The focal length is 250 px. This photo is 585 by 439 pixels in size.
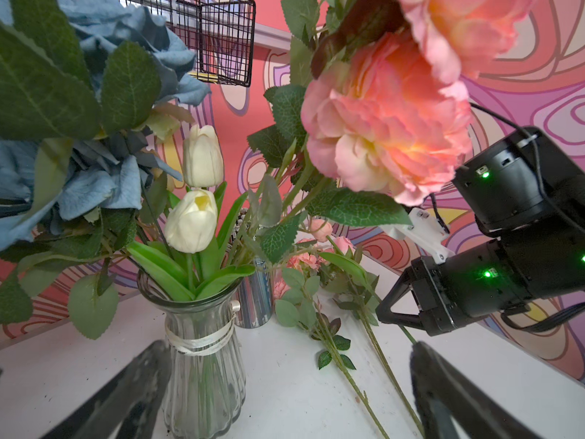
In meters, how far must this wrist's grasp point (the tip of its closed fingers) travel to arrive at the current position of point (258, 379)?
0.32

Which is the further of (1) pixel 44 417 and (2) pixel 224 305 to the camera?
(1) pixel 44 417

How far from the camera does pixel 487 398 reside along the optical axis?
6.6 centimetres

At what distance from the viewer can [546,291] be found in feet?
0.68

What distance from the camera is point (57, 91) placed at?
0.08 meters

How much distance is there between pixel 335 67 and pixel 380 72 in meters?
0.02

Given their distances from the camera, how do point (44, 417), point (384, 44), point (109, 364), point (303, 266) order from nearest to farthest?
point (384, 44), point (44, 417), point (109, 364), point (303, 266)

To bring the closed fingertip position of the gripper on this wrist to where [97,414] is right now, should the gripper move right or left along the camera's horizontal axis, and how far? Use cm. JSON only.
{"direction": "left", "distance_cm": 4.8}

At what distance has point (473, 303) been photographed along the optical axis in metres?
0.23

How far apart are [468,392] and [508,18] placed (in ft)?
0.33

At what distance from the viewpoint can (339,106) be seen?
9.5cm

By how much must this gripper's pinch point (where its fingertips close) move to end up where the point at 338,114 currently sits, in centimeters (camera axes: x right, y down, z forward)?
(2.1, -8.9, 0.4)

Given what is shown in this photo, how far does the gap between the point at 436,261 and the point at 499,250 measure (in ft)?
0.17

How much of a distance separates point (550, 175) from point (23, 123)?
0.31 metres

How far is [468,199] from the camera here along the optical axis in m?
0.23

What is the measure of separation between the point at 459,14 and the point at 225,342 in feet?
0.92

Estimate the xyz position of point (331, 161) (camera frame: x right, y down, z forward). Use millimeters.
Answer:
(18, -24, 111)

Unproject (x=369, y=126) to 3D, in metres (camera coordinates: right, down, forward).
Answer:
(0.029, -0.033, 0.093)

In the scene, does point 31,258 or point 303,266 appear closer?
point 31,258

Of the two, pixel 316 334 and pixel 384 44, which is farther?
pixel 316 334

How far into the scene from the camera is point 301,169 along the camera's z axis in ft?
0.51

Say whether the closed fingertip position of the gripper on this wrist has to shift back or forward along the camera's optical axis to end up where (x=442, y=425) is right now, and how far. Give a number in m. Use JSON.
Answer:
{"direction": "back", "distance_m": 0.017}

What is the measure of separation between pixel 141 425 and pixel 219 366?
0.648 feet

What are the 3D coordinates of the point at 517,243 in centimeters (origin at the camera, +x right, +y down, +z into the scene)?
(19.3, 1.9, 21.6)

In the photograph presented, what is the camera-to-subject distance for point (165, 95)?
0.419ft

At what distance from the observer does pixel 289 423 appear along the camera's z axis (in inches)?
12.64

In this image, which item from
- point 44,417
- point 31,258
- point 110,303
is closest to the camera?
point 31,258
